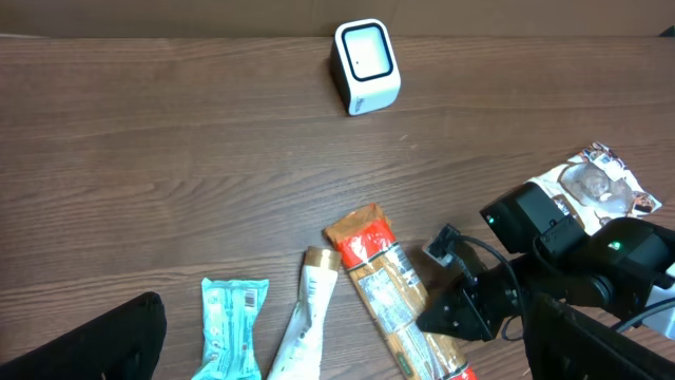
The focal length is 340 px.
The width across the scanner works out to 100 millimetres.
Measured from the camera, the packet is 468 millimetres away.
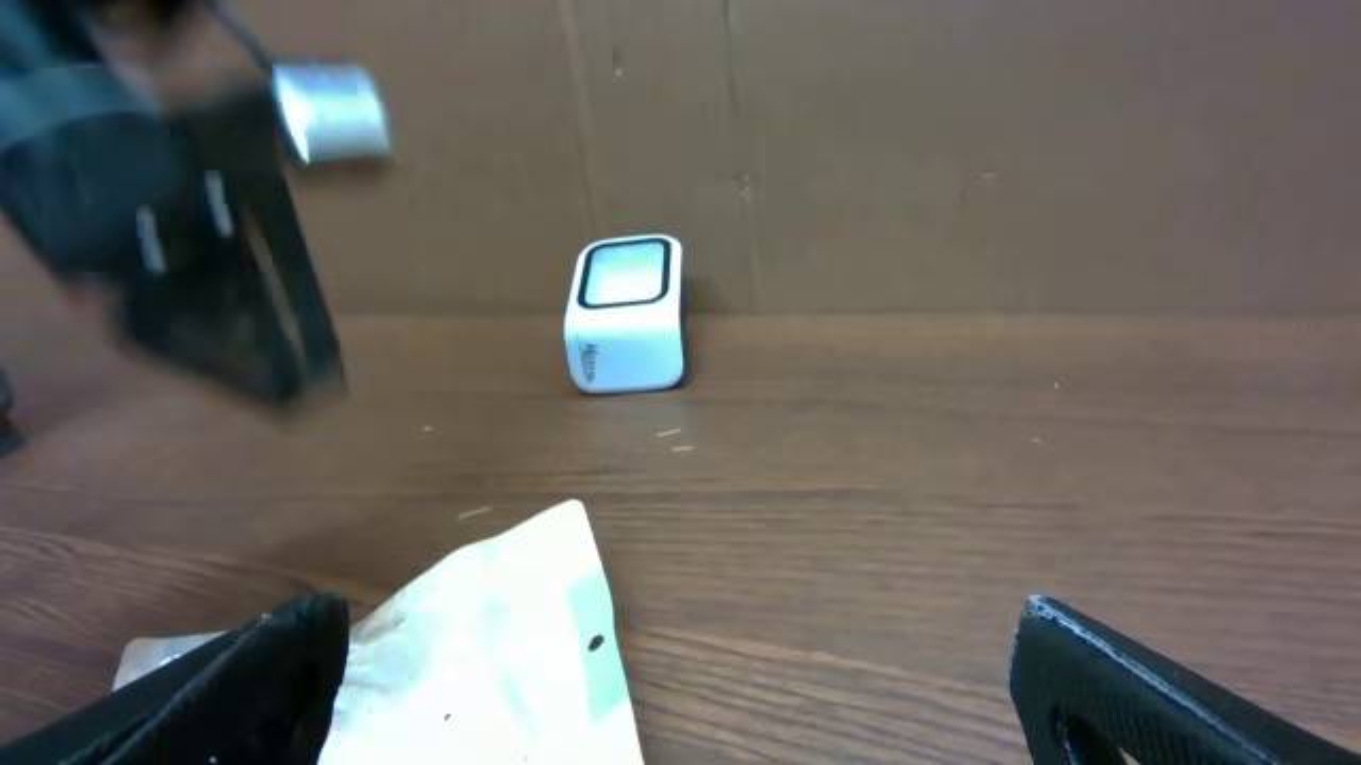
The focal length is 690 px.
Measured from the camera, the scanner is 518 millimetres away.
